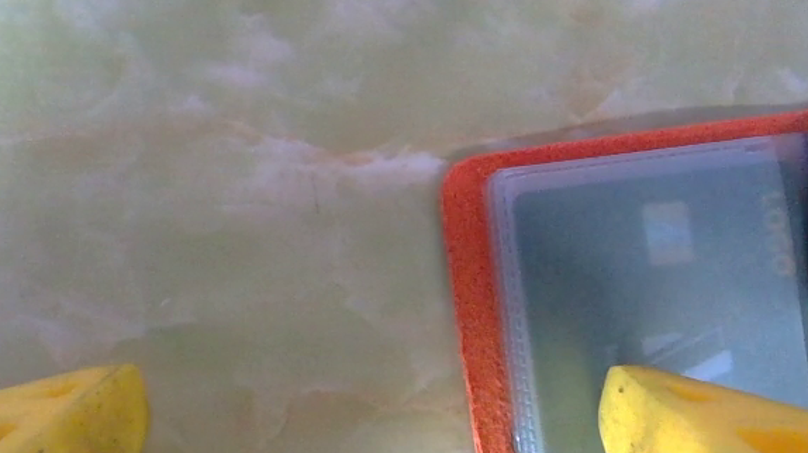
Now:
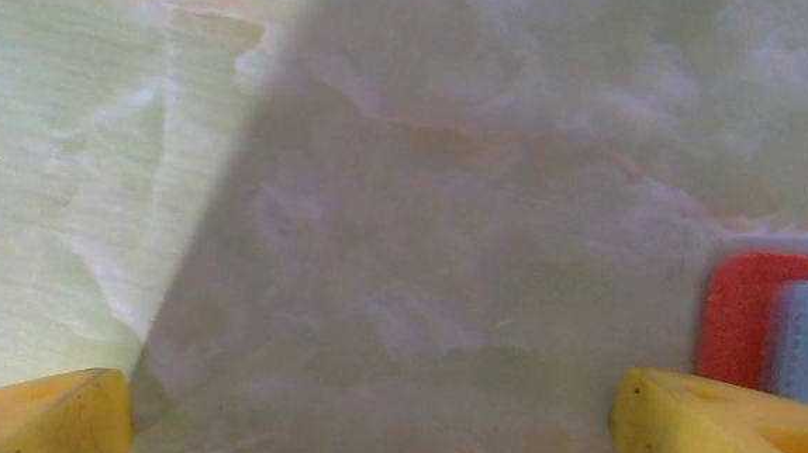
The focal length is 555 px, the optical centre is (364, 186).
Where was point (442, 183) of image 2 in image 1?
[73, 187]
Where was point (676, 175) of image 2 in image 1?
[291, 128]
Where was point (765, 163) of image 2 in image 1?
[368, 99]
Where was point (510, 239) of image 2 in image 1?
[150, 224]
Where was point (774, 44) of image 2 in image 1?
out of view
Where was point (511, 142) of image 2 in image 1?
[130, 134]
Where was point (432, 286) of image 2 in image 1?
[85, 286]
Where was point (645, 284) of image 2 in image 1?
[288, 234]
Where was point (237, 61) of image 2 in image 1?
out of view
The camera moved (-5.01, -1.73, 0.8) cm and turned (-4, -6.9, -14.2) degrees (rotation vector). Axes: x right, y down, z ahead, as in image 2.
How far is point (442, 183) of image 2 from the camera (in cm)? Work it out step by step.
In image 1: (73, 187)
Lens distortion: small
Corrected for the turn = (73, 187) rotated by (4, 6.9, 14.2) degrees = (164, 89)
Shift in x = 164 − 442 = -278 px
Pixels from centre = 164 − 364 = -200 px
Depth = (focal length × move right − pixels from centre × move ahead) / shift = (555 × (-5.01) − (-200) × 0.8) / (-278) = (-2780.55 − (-160)) / (-278) = -2620.55 / (-278) = 9.4 cm
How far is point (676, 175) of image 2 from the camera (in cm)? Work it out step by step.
In image 1: (291, 128)
Lens distortion: small
Corrected for the turn = (291, 128) rotated by (4, 6.9, 14.2) degrees = (378, 81)
Shift in x = 378 − 676 = -298 px
Pixels from centre = 378 − 364 = 14 px
Depth = (focal length × move right − pixels from centre × move ahead) / shift = (555 × (-5.01) − 14 × 0.8) / (-298) = (-2780.55 − 11.2) / (-298) = -2791.75 / (-298) = 9.4 cm
